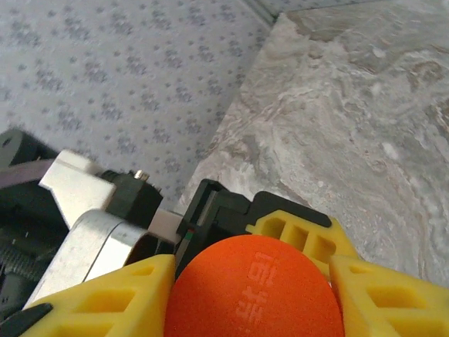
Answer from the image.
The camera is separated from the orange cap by 7.9 centimetres.
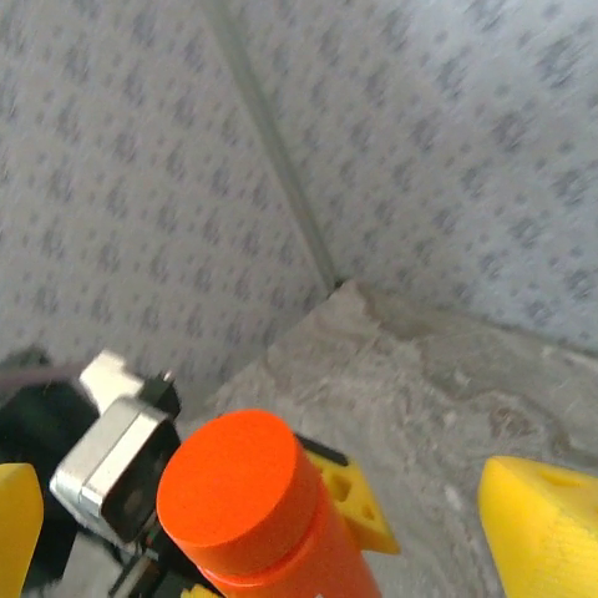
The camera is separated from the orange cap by 14.7 centimetres.
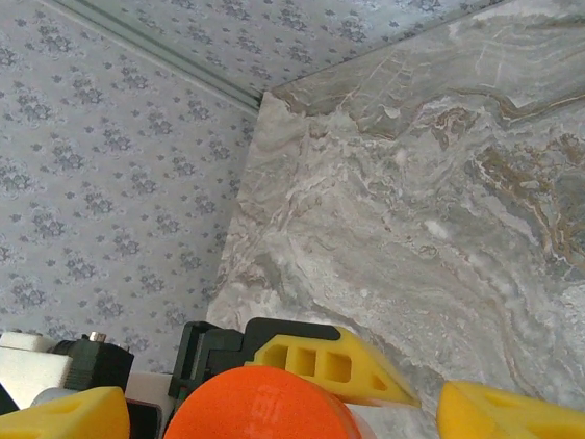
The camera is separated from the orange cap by 8.7 centimetres.
